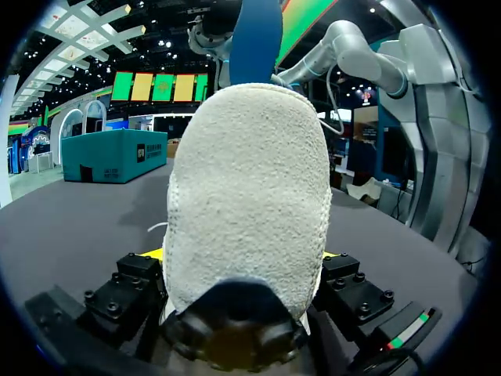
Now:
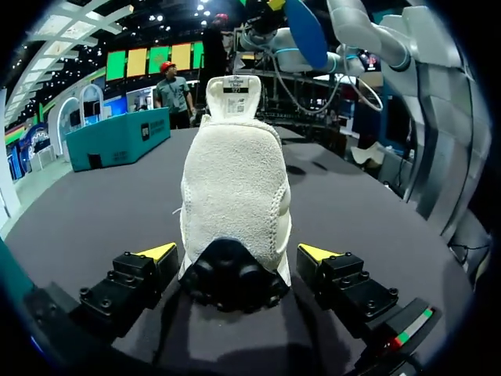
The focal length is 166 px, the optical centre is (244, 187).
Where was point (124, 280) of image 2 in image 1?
on the gripper
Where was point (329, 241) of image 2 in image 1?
hidden
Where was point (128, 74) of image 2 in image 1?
[133, 98]
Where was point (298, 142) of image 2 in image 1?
hidden
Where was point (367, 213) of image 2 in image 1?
[377, 243]
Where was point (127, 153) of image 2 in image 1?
[119, 172]
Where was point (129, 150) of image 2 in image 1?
[122, 169]
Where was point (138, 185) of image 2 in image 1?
[125, 205]
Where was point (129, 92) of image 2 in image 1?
[131, 117]
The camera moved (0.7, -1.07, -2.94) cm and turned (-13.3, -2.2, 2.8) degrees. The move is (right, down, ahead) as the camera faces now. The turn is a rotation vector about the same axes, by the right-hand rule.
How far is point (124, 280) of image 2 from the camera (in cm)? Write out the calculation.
In image 1: it moves with the camera, so can't triangulate
Depth by eye ~ 5.0 cm
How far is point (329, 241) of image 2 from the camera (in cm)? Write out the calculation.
In image 1: hidden, so can't triangulate
Depth by eye ~ 16.0 cm
